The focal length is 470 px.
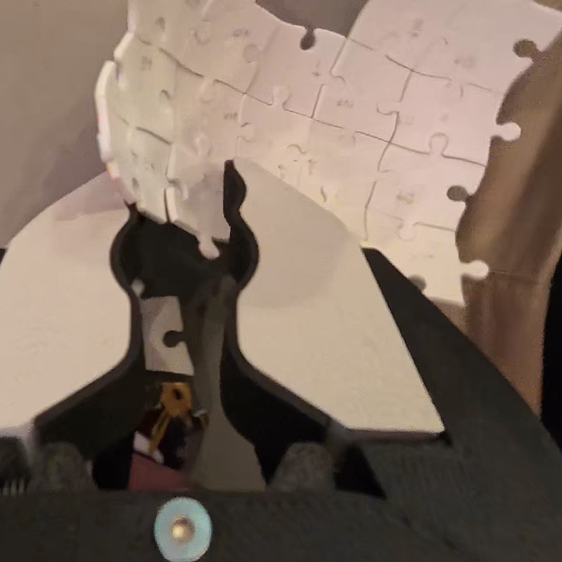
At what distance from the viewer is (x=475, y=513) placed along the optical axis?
0.065 meters

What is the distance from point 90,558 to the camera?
49 mm

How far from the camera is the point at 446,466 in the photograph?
68 millimetres

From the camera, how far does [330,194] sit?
0.514 feet

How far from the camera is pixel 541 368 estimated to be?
0.773 feet

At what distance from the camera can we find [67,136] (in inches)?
4.89

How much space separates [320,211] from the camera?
10.7 cm

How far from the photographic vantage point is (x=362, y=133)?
0.153 metres
